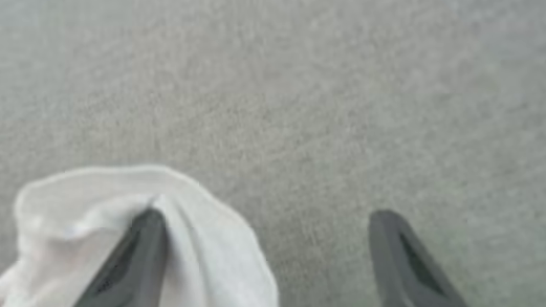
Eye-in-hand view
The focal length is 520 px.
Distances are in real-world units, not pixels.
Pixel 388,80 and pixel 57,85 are 13.0 cm apart.
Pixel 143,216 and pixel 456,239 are 7.3 cm apart.
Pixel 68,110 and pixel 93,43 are 3.4 cm apart.
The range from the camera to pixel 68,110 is 19.2 cm.
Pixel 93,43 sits 20.9 cm from the camera.
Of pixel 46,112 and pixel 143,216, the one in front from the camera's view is pixel 143,216.
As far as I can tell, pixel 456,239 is 12.1 cm from the camera.
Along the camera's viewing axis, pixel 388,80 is 15.0 cm out.
